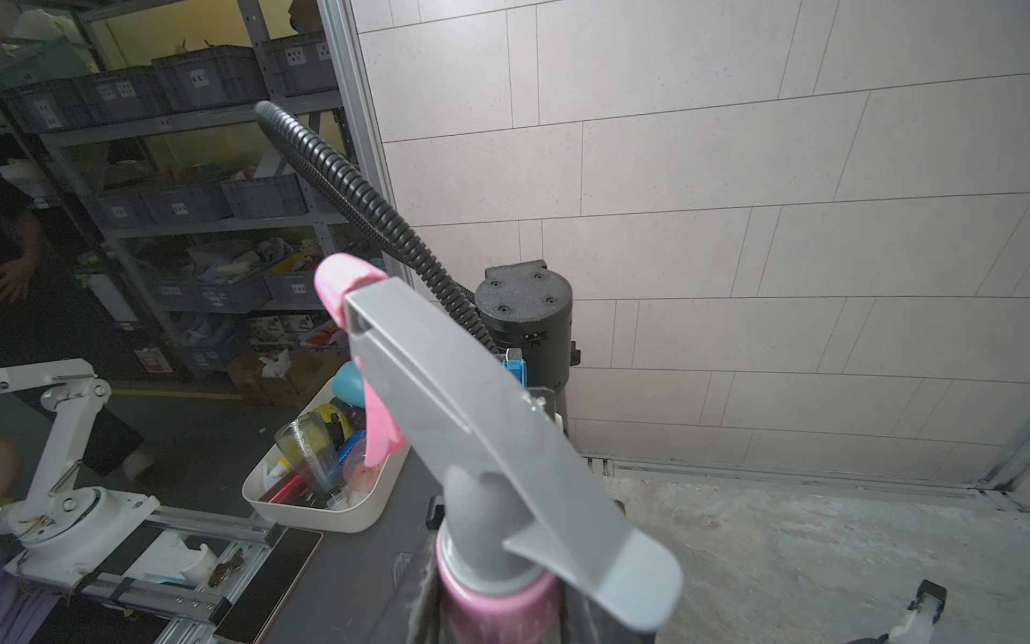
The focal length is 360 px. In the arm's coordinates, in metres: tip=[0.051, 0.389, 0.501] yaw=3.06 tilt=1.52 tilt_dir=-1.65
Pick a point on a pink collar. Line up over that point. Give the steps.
Pink collar: at (497, 602)
Going straight down, the gripper lands at: (501, 548)
Gap right in the picture ~ 0.000 m
Gap up in the picture ~ -0.017 m
Picture right, in the arm's axes = (cos(yaw), sin(yaw)) = (cos(3.06), sin(3.06)) = (-0.997, 0.082)
Picture up, in the arm's axes = (-sin(yaw), cos(yaw)) = (-0.082, -0.997)
Move = gap right * picture right + gap up * picture up = 0.000 * (-0.997, 0.082) + (-0.017) * (-0.082, -0.997) = (0.001, 0.017) m
Target = tip + move = (0.051, 0.389) + (0.001, 0.017) = (0.052, 0.406) m
Distance to move = sqrt(0.001**2 + 0.017**2) = 0.017 m
Lined up already (within 0.02 m)? 0.017 < 0.02, so yes
